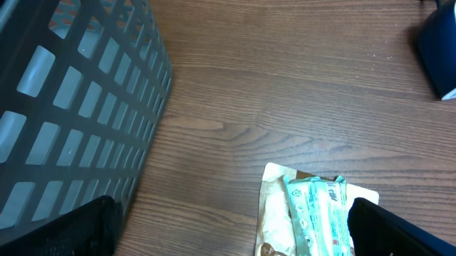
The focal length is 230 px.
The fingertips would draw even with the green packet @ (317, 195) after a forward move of 15 centimeters.
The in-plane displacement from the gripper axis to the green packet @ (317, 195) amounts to 11 centimeters to the right and 13 centimeters down.
